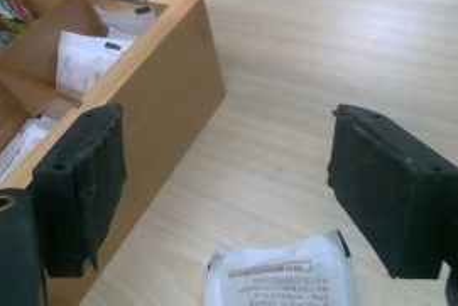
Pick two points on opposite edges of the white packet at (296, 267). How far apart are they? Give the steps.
Physical size ~ 6.0 cm
Edges: (208, 267), (352, 267)
Apparent size = 352 - 208 = 144 px
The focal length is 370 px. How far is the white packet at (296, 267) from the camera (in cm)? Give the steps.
Distance = focal length * physical size / apparent size = 370 * 6.0 / 144 = 15.4 cm
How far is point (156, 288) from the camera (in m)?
0.168
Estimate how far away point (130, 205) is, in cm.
18.2
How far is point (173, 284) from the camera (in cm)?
16.7
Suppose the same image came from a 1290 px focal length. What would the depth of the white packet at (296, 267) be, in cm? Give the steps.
Distance = focal length * physical size / apparent size = 1290 * 6.0 / 144 = 53.8 cm
